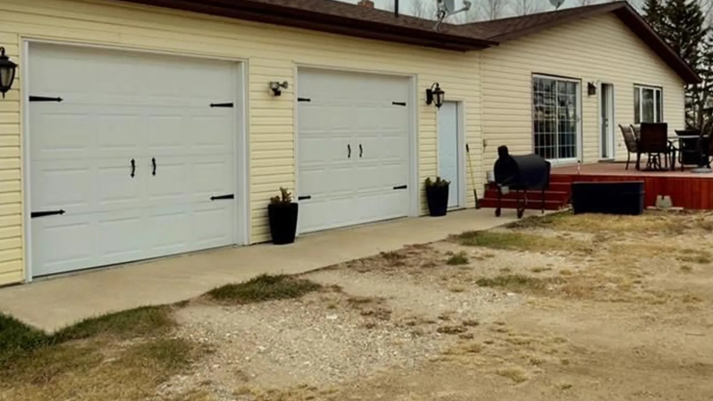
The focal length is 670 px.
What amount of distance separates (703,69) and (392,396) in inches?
1245

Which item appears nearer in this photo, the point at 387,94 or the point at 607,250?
the point at 607,250

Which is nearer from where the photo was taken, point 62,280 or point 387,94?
point 62,280

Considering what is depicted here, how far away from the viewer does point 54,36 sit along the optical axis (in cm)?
674

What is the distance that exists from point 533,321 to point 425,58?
663 cm

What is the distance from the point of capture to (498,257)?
761 centimetres

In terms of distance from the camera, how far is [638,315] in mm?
5105

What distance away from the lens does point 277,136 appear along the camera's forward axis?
8.72 metres

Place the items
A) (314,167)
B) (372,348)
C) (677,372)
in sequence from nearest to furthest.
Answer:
(677,372), (372,348), (314,167)

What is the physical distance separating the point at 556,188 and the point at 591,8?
198 inches

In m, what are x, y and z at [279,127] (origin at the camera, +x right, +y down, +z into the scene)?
(-0.95, -0.96, 8.75)

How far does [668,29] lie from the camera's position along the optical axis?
2954cm

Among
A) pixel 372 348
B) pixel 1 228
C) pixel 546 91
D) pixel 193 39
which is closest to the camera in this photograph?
pixel 372 348

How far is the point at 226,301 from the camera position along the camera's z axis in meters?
5.96

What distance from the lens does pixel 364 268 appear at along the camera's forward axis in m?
7.22

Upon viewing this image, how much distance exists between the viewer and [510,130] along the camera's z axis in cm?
1294

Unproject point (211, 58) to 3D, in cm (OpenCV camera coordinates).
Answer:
(-168, -169, 801)

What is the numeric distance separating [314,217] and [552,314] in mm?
4723

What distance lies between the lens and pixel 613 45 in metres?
15.5

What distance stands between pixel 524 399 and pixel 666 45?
15721 mm

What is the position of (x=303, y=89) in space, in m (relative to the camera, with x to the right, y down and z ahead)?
(-0.69, -1.51, 9.11)

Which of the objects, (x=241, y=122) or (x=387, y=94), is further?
(x=387, y=94)

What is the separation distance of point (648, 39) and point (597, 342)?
46.7ft
